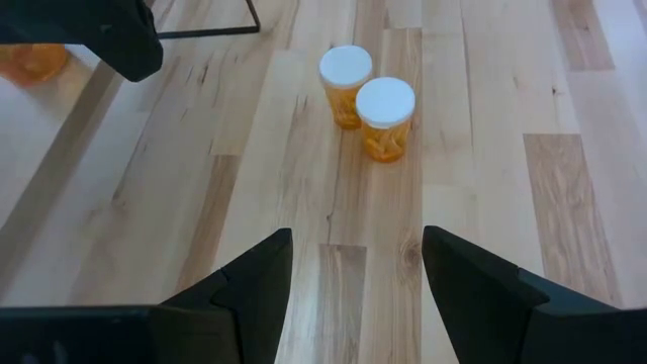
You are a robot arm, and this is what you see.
If the orange bottle seen at [32, 62] slid straight toward the gripper, which way would it move across this image, right or left?
right
If the white cap seen at [385, 101] should be pushed toward the orange bottle seen at [32, 62], do the fingers go on its right or left side in the camera image?
right
